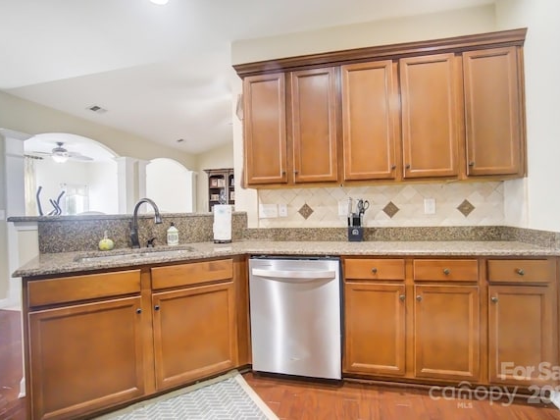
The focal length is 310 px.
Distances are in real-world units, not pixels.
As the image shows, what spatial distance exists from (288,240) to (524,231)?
66.2 inches

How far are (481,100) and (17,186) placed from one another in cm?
512

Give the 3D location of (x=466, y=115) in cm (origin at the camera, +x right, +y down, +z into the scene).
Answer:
(128, -65, 206)

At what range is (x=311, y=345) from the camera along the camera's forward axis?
200 cm

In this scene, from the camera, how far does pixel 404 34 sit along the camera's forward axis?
2431 millimetres

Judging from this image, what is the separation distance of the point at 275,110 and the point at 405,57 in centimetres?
100

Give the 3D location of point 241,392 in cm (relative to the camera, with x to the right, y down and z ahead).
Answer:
(-24, 116, 197)

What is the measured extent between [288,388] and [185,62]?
11.7 feet

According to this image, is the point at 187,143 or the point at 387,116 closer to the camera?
the point at 387,116

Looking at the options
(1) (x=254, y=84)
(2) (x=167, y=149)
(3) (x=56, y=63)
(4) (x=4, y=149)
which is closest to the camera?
(1) (x=254, y=84)

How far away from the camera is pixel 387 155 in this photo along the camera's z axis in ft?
7.15

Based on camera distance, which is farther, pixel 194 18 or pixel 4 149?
pixel 4 149

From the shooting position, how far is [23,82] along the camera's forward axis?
3.70 m

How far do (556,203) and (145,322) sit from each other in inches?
98.4

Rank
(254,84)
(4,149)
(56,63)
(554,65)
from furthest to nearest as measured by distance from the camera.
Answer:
(4,149) → (56,63) → (254,84) → (554,65)

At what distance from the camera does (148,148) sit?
629 cm

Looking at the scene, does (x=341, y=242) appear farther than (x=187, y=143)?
No

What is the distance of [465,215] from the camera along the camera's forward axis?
2.34 meters

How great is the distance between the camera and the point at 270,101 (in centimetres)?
239

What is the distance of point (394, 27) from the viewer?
2.45 metres

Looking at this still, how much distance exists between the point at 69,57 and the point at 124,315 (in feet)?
8.89

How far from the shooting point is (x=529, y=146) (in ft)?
6.49

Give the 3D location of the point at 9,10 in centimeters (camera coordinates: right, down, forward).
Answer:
(-211, -156, 245)
